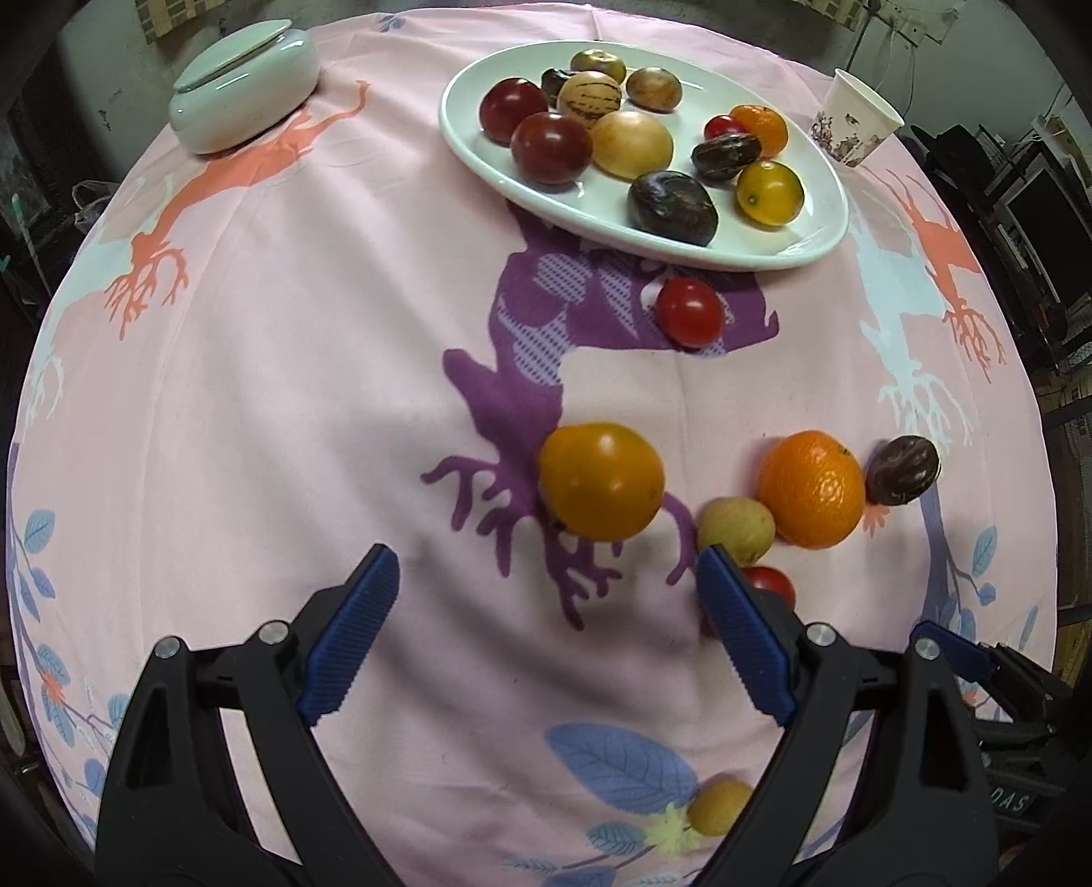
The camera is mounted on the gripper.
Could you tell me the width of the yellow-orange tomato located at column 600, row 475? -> around 1.6 inches
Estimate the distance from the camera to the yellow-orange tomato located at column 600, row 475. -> around 4.9 inches
